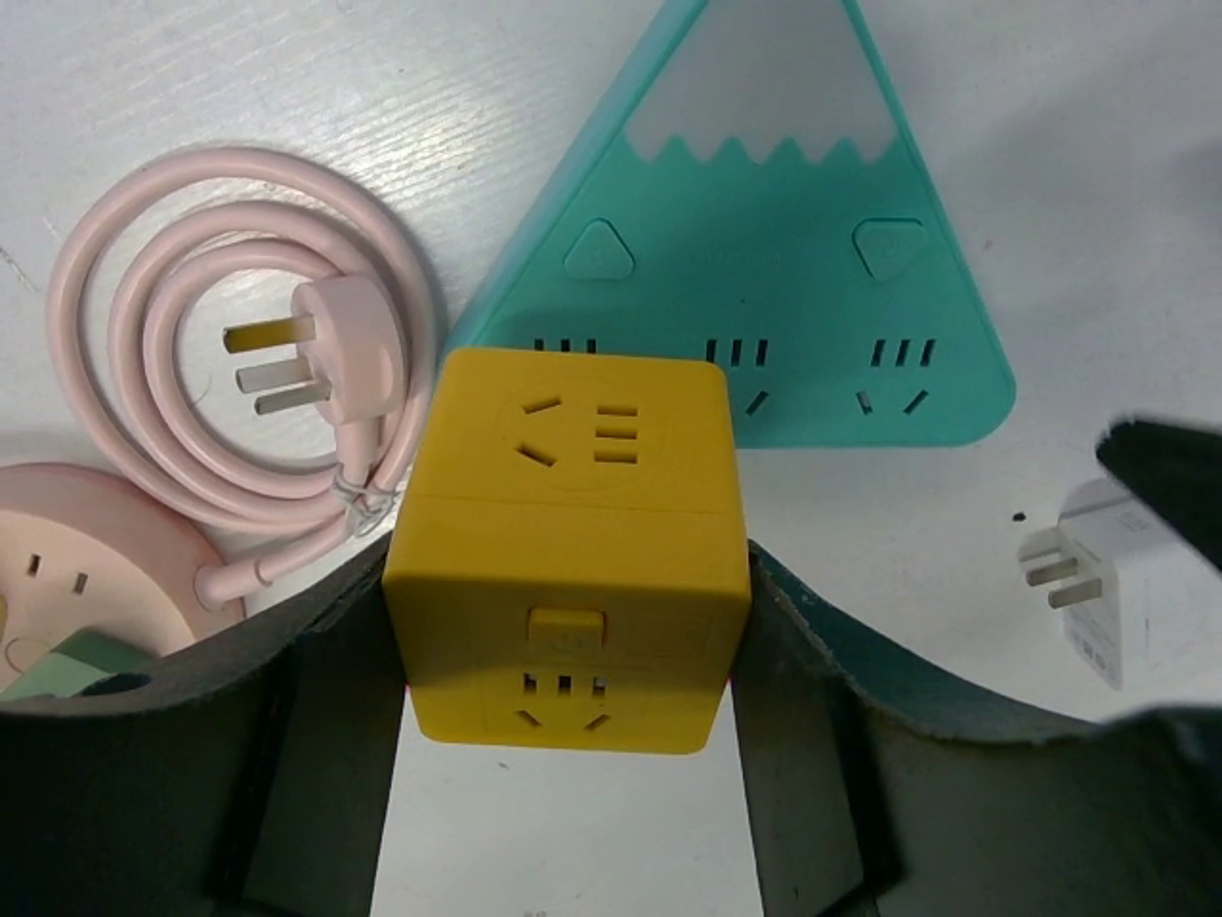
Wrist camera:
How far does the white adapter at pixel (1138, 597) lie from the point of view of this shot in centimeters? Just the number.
22.0
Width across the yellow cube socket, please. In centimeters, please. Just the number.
5.7
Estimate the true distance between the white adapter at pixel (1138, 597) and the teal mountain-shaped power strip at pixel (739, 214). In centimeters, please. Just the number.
16.9
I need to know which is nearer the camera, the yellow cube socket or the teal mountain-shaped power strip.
yellow cube socket
